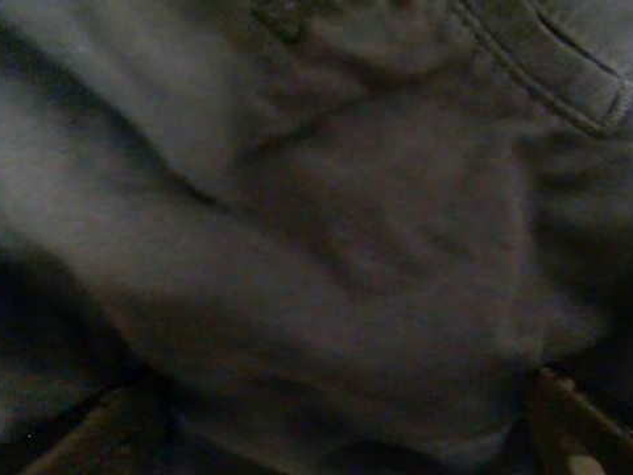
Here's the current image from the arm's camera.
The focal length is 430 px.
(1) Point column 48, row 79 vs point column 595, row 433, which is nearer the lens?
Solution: Point column 595, row 433
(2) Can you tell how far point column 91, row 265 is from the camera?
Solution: 3.5 inches
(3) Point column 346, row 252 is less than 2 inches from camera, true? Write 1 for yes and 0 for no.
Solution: 0
